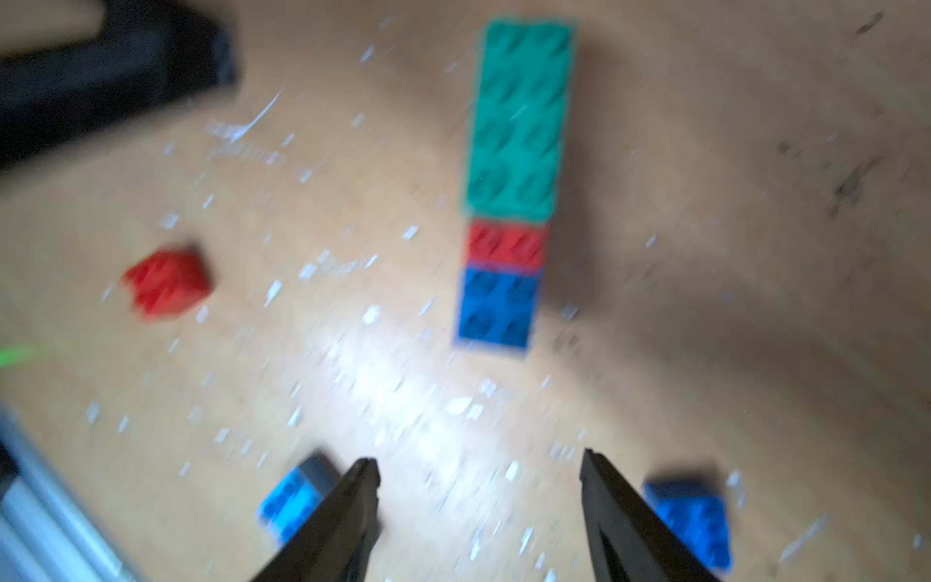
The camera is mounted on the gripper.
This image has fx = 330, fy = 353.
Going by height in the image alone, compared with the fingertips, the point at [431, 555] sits lower.
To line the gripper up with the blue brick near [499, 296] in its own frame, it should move 1.1 cm to the right and 2.7 cm up.
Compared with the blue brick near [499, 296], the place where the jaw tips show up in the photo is lower.
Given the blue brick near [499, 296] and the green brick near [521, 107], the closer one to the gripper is the blue brick.
